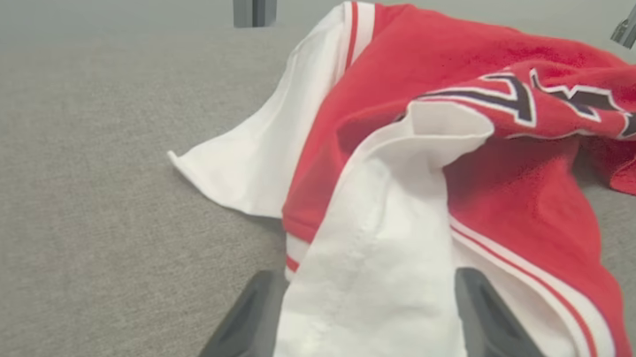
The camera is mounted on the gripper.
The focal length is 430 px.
Depth-wise, point (393, 125) or the crumpled red-and-white jersey near (509, 185): which comes first?
A) point (393, 125)
B) the crumpled red-and-white jersey near (509, 185)
A
Depth-wise, point (451, 120) or point (39, 154): which comes first?
A) point (451, 120)
B) point (39, 154)
A
Depth-wise, point (504, 275) or point (170, 137): which comes first?
A) point (504, 275)
B) point (170, 137)
A
Depth-wise, point (34, 276) or point (105, 153): which comes first?
A) point (34, 276)
B) point (105, 153)
A
How much distance lies between point (39, 154) and point (105, 153), point to point?
1.2 inches
Please give distance of point (170, 137) from the crumpled red-and-white jersey near (509, 185).
A) 6.9 inches
B) 11.3 inches
A
